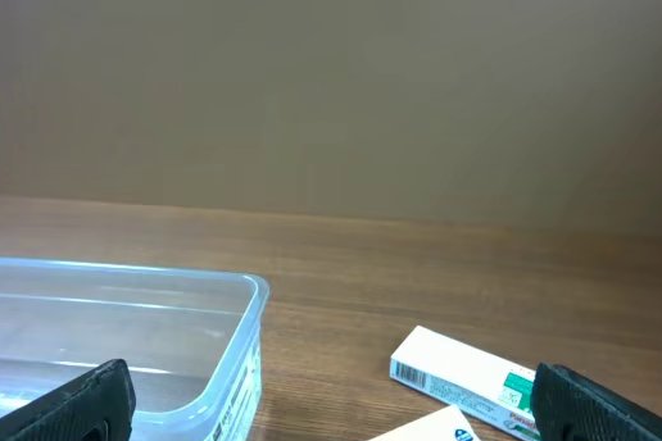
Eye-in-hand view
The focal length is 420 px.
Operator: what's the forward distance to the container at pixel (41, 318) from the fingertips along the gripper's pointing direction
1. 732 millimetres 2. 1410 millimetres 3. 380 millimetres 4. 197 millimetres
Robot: 4
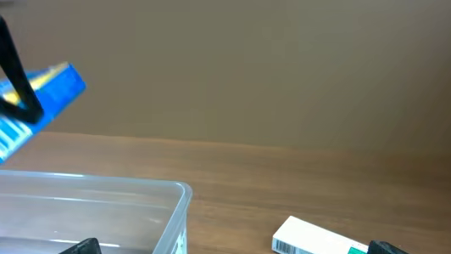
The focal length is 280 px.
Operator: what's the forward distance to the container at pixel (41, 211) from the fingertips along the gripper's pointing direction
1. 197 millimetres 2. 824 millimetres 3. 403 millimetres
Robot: 1
